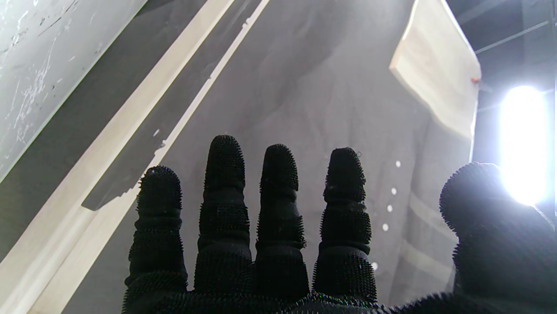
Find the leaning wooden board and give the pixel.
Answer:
(435,69)

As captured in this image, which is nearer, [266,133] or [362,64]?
[266,133]

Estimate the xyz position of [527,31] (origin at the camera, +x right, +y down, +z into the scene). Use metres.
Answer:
(2.468, -1.255, 2.264)

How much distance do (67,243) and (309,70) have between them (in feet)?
1.91

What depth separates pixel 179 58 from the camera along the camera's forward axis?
0.45 m

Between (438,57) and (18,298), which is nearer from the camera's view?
(18,298)

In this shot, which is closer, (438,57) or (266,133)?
(266,133)

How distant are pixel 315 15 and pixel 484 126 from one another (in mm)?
2350

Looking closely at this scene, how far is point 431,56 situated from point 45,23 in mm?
1082

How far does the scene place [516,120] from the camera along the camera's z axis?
1898 mm

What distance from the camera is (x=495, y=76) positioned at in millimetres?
2445

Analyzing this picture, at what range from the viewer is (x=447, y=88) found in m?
0.93

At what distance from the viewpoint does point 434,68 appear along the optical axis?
89.1 cm

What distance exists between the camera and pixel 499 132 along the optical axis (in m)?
1.98

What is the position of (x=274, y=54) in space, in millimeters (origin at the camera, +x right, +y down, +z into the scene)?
(0, -245, 557)

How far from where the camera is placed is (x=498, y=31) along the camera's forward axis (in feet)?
8.05

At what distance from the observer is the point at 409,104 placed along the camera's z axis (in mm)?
794

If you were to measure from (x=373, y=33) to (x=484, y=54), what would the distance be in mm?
2769
